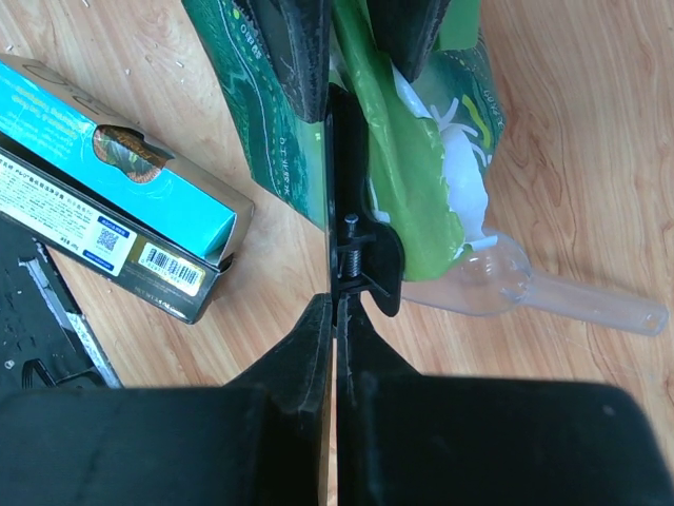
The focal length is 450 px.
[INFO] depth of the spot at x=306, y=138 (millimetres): 180
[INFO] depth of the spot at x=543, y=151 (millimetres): 310
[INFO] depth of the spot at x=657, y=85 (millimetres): 293
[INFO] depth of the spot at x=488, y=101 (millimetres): 189
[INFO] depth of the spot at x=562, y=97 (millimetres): 300
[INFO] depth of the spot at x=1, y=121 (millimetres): 284
